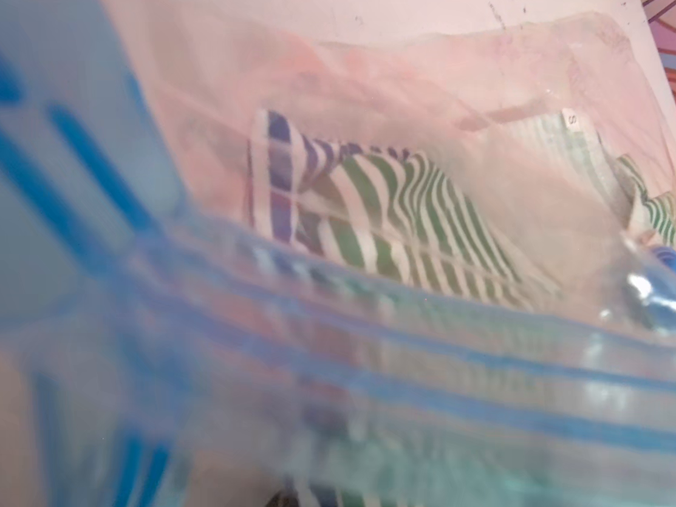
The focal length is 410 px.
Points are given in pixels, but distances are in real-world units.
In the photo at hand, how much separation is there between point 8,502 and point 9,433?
13 mm

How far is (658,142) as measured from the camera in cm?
33.3

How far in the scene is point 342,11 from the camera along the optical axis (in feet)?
0.598

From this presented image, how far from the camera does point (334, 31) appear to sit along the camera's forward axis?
17.6 centimetres

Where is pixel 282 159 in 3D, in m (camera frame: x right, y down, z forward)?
(-0.017, -0.028, 0.139)

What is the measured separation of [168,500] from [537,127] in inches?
9.60

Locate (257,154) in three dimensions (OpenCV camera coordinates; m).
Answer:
(-0.024, -0.029, 0.137)

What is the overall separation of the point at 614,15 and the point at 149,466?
1.567ft

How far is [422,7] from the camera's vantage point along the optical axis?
21.2 cm

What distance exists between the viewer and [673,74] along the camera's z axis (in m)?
0.447

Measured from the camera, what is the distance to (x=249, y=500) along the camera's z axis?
4.50 inches

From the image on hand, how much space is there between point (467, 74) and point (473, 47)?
0.073 feet

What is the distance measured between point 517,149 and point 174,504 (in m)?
0.213

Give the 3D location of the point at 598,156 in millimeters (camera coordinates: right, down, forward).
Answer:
(182, -63, 262)

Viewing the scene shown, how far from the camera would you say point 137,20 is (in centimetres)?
13.8

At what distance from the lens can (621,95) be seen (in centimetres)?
31.9

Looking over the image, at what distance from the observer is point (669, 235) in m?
0.276
